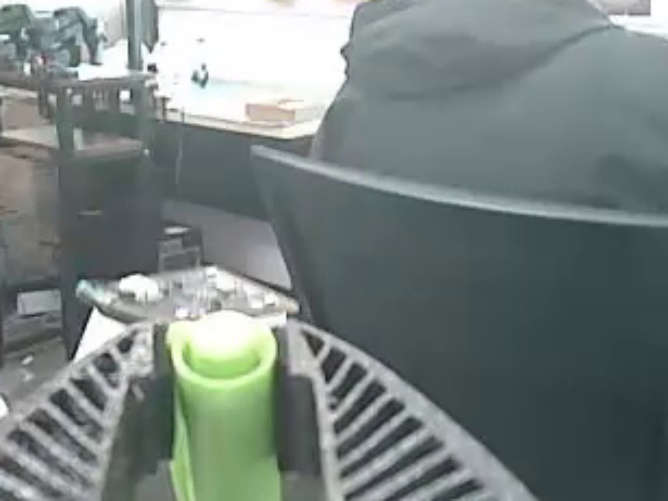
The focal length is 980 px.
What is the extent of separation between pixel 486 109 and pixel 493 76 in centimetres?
3.3

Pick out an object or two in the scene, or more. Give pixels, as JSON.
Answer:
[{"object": "marker", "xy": [233, 456]}]

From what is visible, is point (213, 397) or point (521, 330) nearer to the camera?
point (213, 397)

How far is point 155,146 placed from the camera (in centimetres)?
234.3

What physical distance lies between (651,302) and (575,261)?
0.228ft

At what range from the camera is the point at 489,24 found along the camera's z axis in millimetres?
935

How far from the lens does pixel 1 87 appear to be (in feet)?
7.712

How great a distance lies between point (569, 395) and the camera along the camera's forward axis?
2.812 feet

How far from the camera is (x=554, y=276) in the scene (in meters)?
0.805

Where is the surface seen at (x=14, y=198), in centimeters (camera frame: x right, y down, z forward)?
(-82.7, -13.5, 251.0)

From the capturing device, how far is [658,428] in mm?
843

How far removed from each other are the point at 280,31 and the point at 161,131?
0.563 metres

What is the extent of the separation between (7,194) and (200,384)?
2.527 metres

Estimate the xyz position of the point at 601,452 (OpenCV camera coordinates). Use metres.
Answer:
(0.232, 0.174, 0.867)

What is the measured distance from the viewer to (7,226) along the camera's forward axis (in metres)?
2.518

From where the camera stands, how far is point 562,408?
0.865 meters

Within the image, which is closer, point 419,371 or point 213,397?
point 213,397
